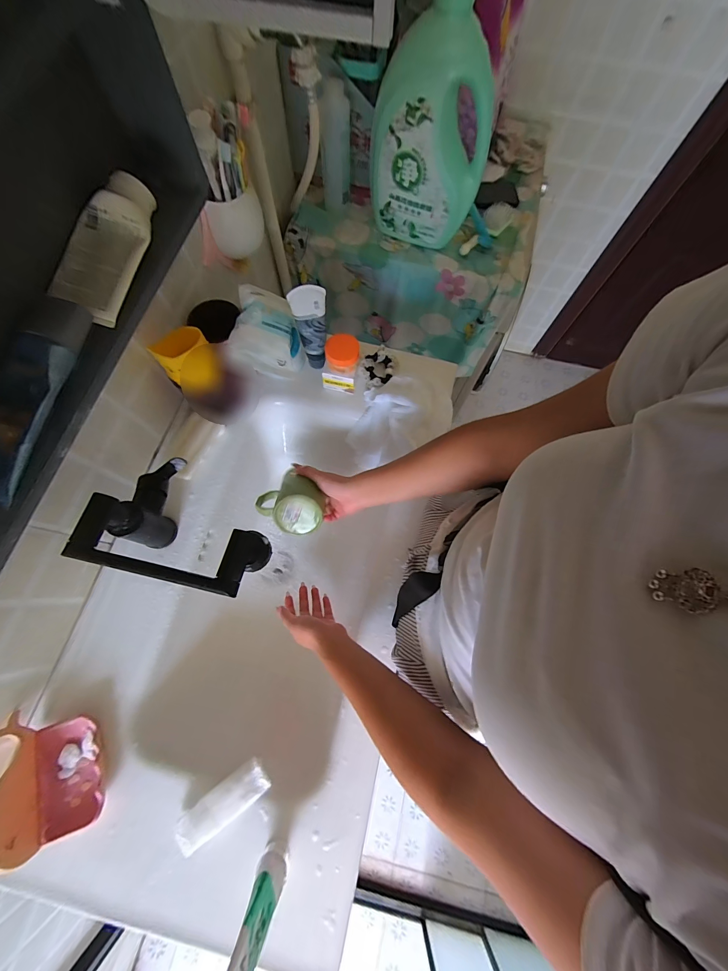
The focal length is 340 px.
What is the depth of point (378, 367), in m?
0.63
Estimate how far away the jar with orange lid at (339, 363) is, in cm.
60.8
